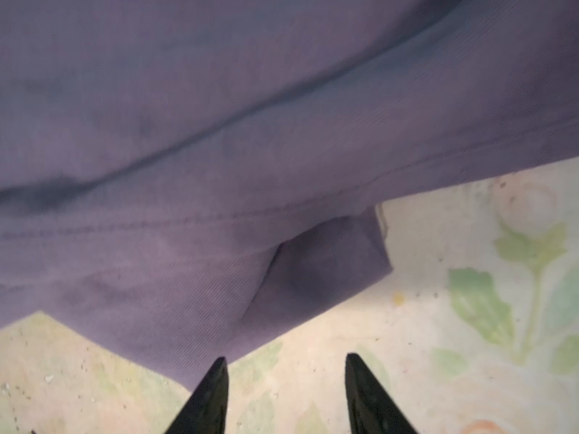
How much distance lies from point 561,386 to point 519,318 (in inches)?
1.79

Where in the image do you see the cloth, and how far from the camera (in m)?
(194,150), 0.118 m

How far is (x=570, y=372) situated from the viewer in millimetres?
143

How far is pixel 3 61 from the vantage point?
4.67 inches

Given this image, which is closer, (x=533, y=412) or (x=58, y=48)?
(x=58, y=48)

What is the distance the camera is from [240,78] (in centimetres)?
12.2

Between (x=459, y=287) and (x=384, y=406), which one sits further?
(x=459, y=287)

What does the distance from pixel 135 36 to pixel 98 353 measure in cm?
17.3

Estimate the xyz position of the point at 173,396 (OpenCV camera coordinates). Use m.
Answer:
(-0.074, 0.107, 0.150)

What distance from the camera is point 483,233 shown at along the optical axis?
142 mm

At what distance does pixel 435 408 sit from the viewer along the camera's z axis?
0.478ft

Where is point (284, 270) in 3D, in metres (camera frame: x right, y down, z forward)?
(-0.003, 0.030, 0.144)

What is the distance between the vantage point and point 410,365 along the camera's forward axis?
0.145 metres

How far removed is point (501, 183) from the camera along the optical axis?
0.140 metres

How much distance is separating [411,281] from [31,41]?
22.9 cm

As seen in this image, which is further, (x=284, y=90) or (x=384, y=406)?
(x=284, y=90)

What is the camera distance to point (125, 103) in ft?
0.386

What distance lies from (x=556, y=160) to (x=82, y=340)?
0.294 meters
